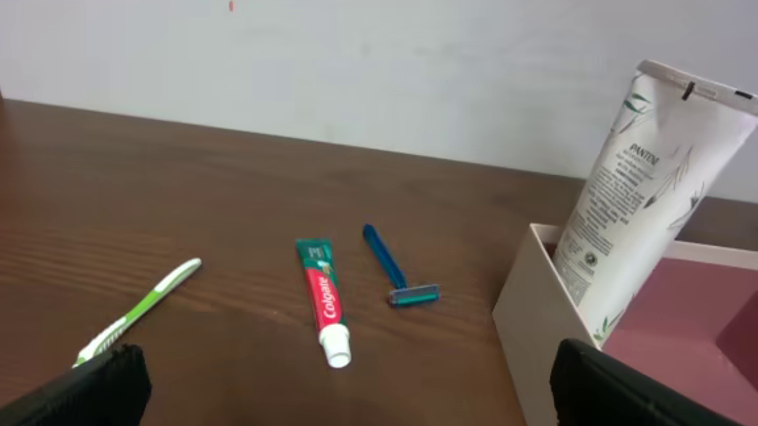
Given the wrist camera frame, should the end effector be moved up or down to point directly at the white tube located at (686, 121)? Answer in a sentence. -> In the wrist camera frame, the gripper points at the white tube located at (686, 121) by going up.
Find the left/right offset of the toothbrush relative to the tips of the gripper. Answer in a sentence. -> The left/right displacement of the toothbrush relative to the tool tip is 0.154 meters left.
Could you tell me how far to the left or right the toothpaste tube located at (315, 249) is from the fingers? Answer in a sentence. -> The TCP must translate sideways to align with the toothpaste tube located at (315, 249), by 0.023 meters left.
Would a 0.3 meters advance of the TCP along its approach vector fall short of the white tube located at (686, 121)? Return a boolean. -> False
Which side of the fingers is the white tube located at (686, 121) on, and how far over? Answer in a sentence. -> In the left-right direction, the white tube located at (686, 121) is displaced from the claw by 0.169 meters right.
